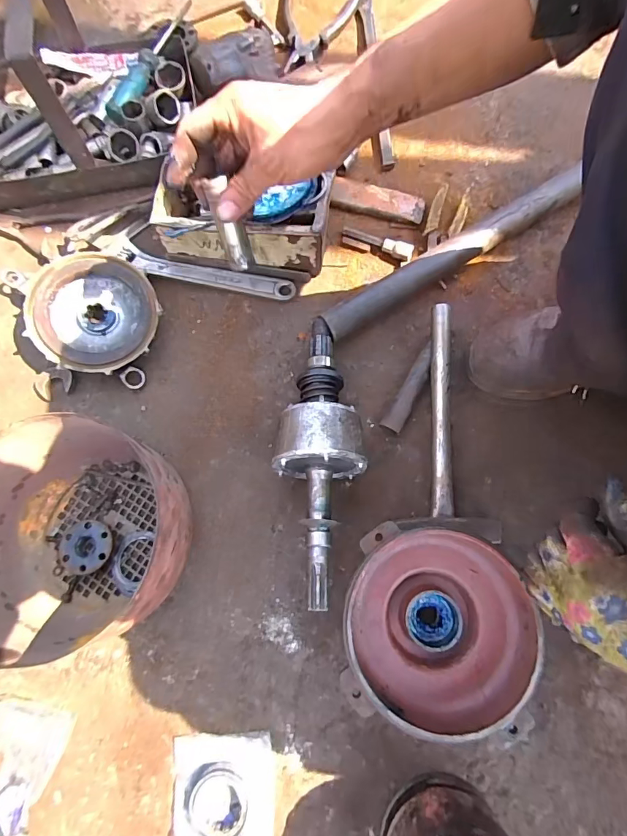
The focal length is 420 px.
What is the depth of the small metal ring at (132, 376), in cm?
51.8
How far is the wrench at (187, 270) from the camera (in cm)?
54.6
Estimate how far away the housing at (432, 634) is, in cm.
41.2
